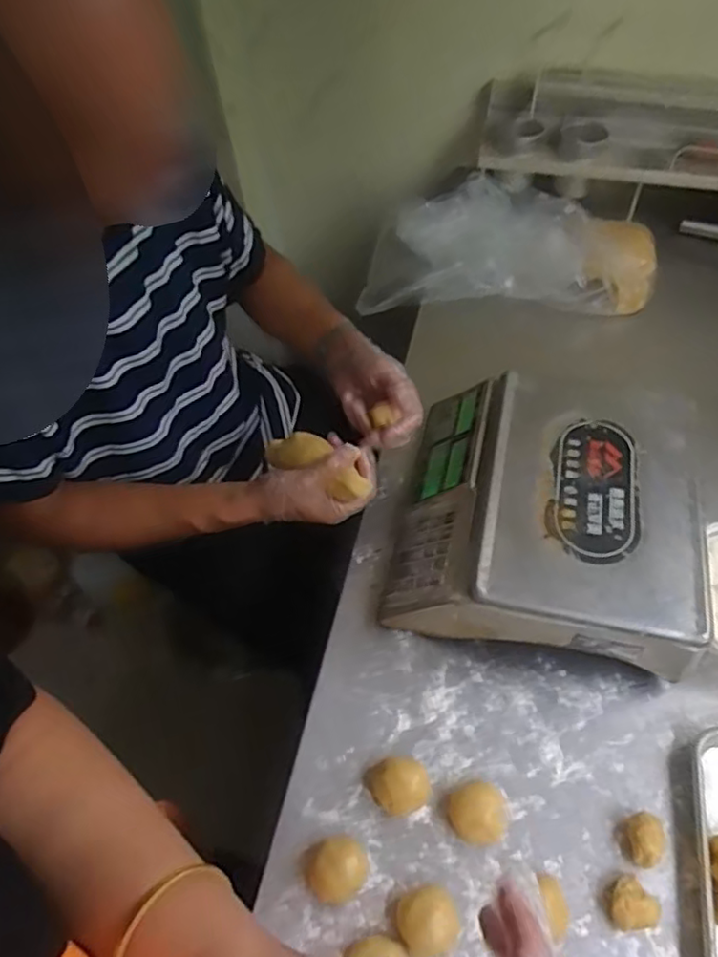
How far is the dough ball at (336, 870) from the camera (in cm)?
59.4
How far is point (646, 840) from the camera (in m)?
0.58
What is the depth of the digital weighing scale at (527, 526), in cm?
75.4
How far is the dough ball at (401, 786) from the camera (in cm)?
63.0
